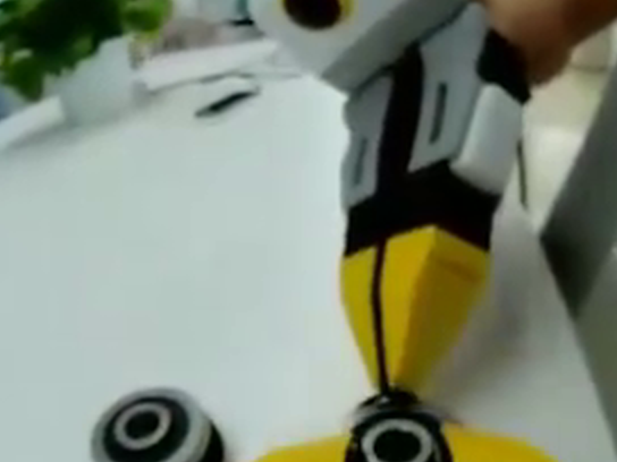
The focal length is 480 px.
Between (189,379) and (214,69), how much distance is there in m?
1.021

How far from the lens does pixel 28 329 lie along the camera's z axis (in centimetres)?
23.0

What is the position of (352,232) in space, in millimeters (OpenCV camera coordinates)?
(16, 0, 176)

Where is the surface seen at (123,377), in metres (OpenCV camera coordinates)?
(-0.081, 0.062, 0.191)

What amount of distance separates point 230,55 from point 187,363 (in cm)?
129.4

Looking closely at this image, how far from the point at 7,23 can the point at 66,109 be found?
187 millimetres

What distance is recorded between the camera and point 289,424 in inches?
6.24

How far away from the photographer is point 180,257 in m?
0.279

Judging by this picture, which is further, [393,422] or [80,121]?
[80,121]

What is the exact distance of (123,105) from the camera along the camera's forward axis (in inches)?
30.31

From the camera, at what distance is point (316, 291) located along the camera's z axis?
230 mm

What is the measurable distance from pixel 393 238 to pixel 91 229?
0.880ft

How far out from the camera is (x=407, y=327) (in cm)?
13.1

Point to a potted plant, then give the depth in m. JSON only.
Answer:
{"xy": [73, 32], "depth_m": 0.643}

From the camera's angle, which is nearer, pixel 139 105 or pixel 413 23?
pixel 413 23

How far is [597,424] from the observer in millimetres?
130

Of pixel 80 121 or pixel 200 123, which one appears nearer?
pixel 200 123

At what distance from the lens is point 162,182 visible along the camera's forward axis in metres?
0.407
